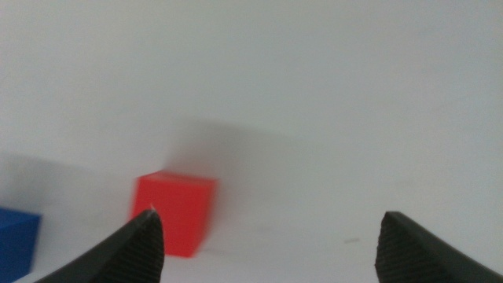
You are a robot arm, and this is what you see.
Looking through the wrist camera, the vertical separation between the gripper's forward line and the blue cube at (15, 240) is 9.3 centimeters down.
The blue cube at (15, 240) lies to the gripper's left.
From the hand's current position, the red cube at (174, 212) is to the left.
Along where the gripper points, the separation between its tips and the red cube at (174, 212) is 8.5 centimeters.
